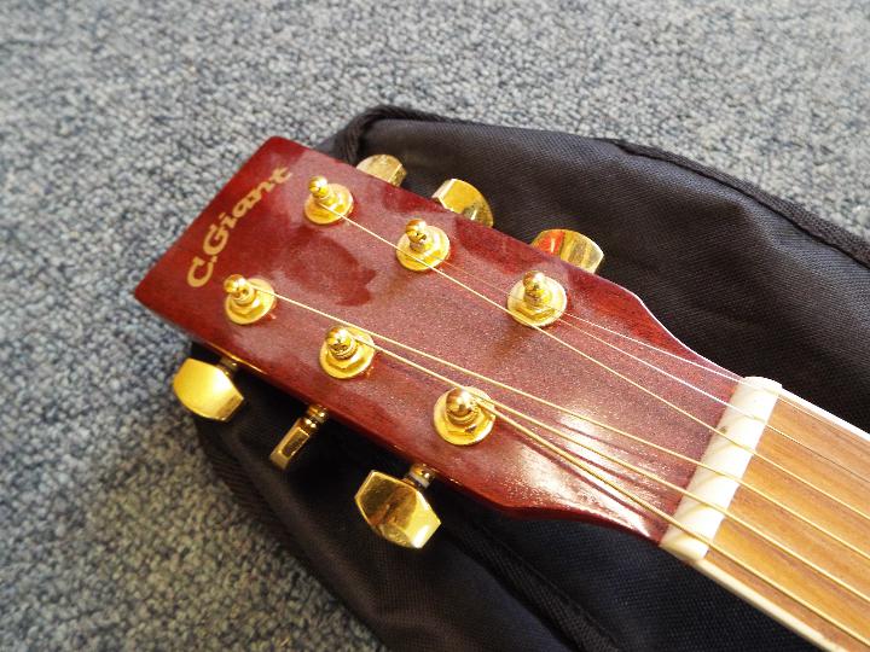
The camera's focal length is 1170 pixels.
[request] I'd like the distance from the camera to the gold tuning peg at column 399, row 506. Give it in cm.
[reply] It's about 26.9 centimeters away.
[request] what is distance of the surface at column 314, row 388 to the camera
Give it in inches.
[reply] Close to 11.1 inches.
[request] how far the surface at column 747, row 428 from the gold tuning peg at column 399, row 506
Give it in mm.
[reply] Close to 81 millimeters.
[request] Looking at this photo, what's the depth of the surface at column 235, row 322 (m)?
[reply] I'd estimate 0.289 meters.
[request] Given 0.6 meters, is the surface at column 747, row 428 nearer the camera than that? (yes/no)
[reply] yes
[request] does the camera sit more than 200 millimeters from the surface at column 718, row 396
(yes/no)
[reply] yes
